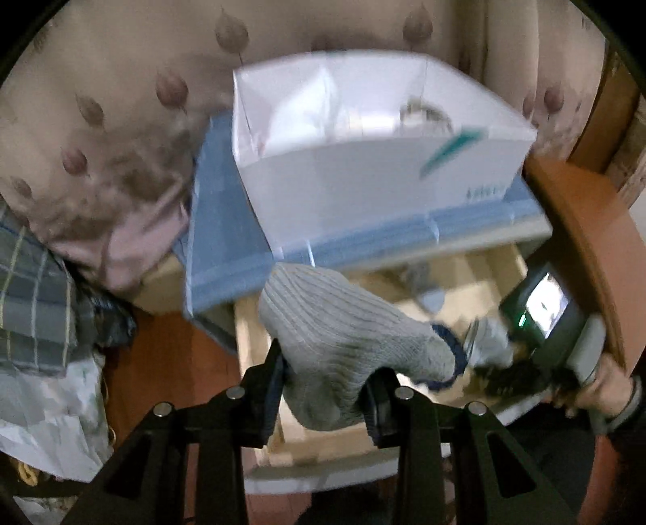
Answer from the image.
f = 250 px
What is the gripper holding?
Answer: A grey ribbed sock
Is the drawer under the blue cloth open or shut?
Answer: Open
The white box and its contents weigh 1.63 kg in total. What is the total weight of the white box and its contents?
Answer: The white box and its contents weigh 1.63 kg.
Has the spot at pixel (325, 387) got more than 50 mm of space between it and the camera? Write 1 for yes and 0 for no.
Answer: 1
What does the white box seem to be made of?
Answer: Cardboard
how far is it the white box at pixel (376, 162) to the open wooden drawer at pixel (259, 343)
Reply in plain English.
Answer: The vector from the white box at pixel (376, 162) to the open wooden drawer at pixel (259, 343) has a length of 239 mm.
